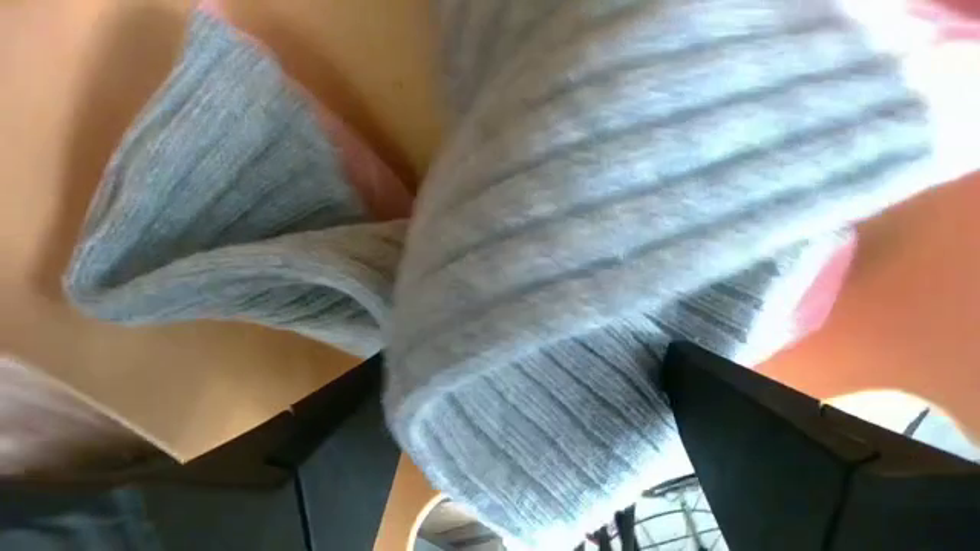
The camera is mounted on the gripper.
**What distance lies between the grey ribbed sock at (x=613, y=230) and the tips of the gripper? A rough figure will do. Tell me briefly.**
Close to 4 cm.

